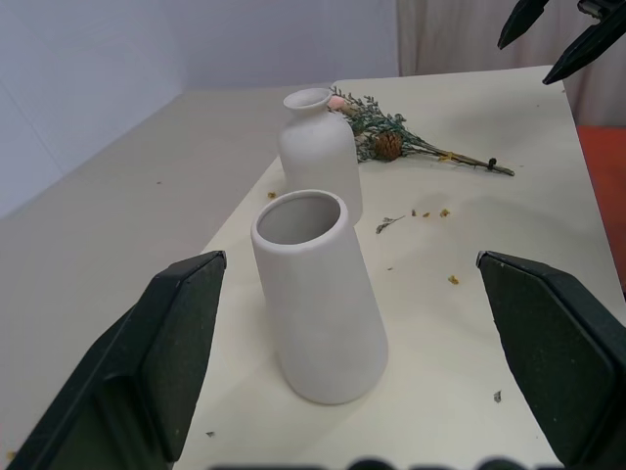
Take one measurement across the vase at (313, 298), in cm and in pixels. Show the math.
Physical size ≈ 6.5 cm
Endpoints: (267, 310), (369, 284)
Size in pixels = sqrt((369 - 267)^2 + (310 - 284)^2) = 105 px
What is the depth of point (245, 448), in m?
0.257
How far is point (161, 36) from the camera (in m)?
0.845
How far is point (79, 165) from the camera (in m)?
0.712
